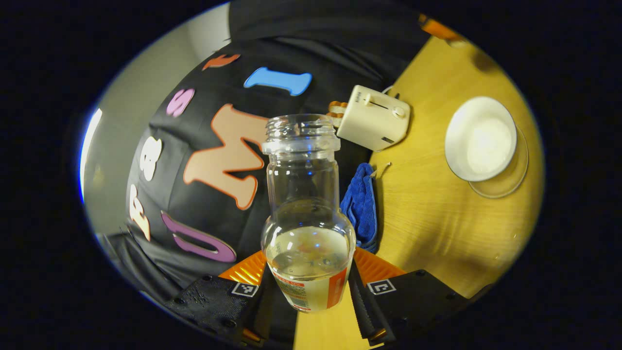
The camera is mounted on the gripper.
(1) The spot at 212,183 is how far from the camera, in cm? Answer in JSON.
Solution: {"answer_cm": 44}
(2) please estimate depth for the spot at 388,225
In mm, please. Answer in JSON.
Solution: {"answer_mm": 252}
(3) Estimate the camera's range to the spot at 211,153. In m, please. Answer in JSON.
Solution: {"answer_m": 0.45}
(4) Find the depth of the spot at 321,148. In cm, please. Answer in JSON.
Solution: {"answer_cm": 8}
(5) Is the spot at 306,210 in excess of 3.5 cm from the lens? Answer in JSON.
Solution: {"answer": true}
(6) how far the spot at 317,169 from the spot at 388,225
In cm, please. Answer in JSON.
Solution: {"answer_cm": 24}
